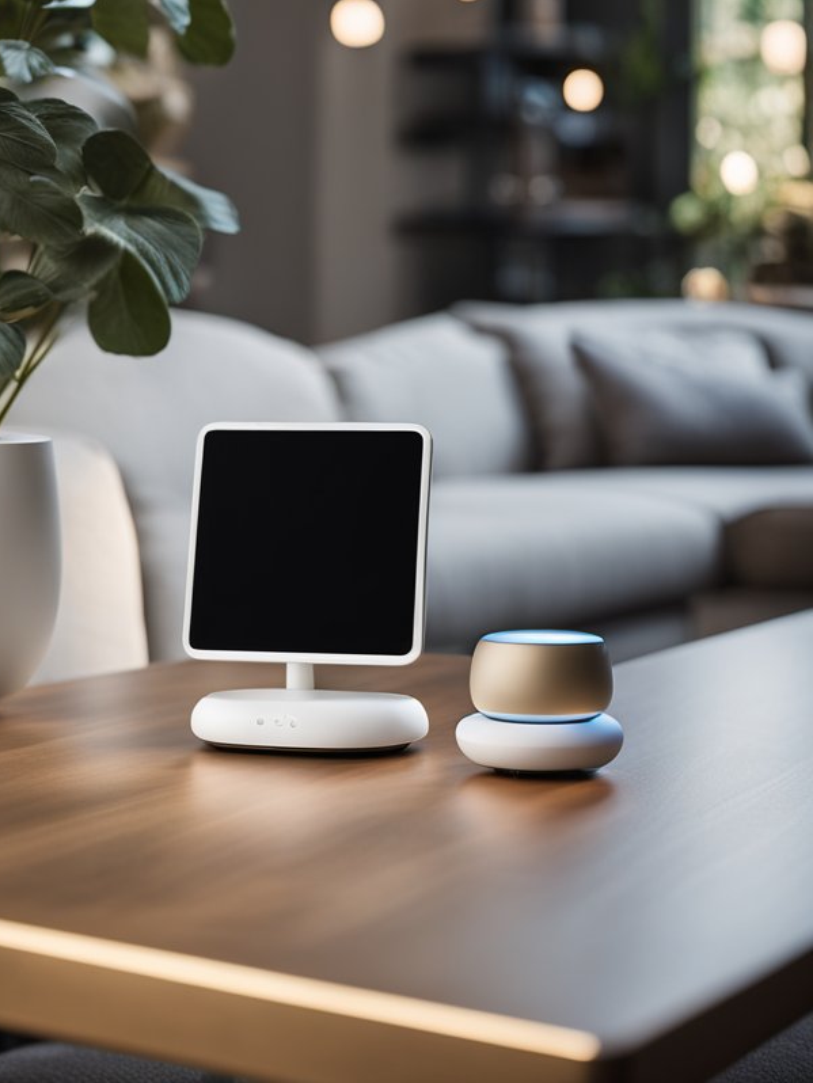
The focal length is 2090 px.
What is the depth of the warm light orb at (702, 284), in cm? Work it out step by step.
Edges: (680, 286), (730, 286)
Physical size ≈ 20.5 cm
Apparent size = 730 - 680 = 50 px
Distance from the camera = focal length * physical size / apparent size = 2090 * 20.5 / 50 = 856.9 cm
